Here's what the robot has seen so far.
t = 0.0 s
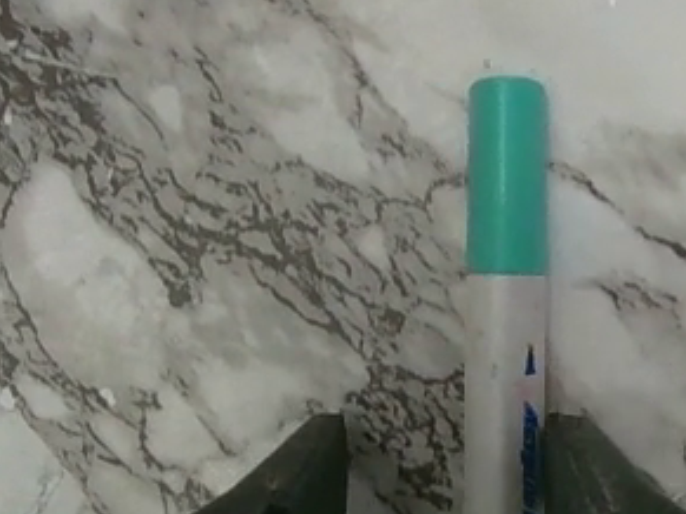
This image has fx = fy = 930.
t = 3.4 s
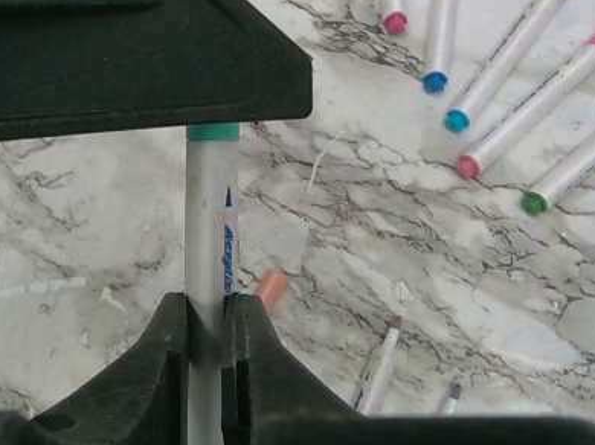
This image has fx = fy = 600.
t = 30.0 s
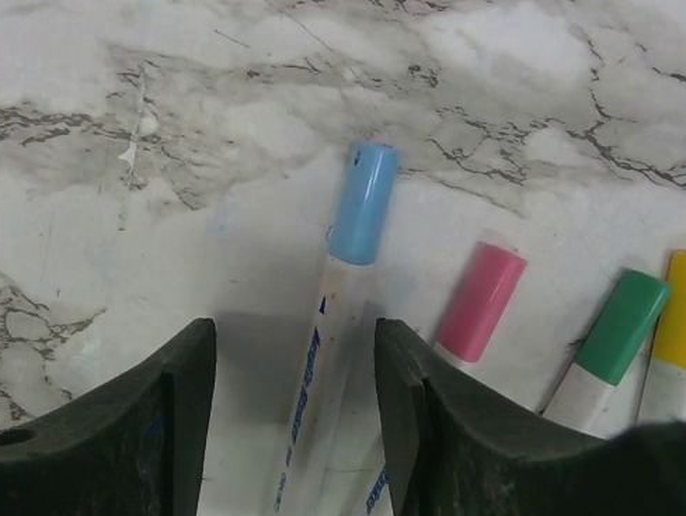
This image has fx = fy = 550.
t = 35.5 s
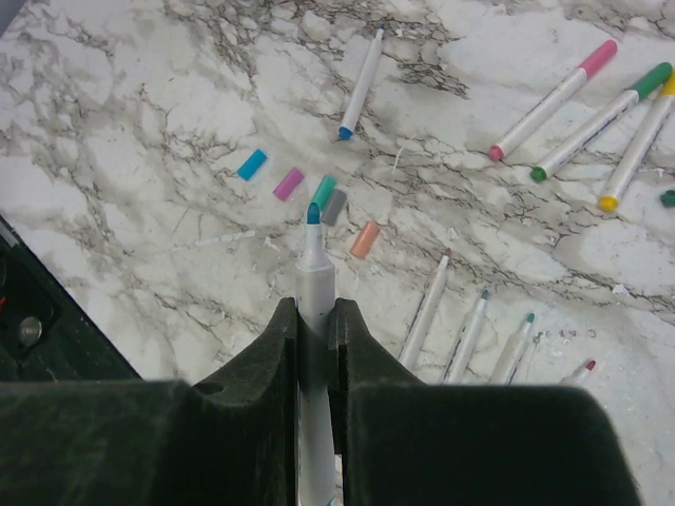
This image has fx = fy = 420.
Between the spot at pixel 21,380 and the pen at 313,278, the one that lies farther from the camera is the spot at pixel 21,380.
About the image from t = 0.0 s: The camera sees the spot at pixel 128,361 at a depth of sixteen centimetres.
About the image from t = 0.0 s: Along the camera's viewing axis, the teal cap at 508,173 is fourteen centimetres out.
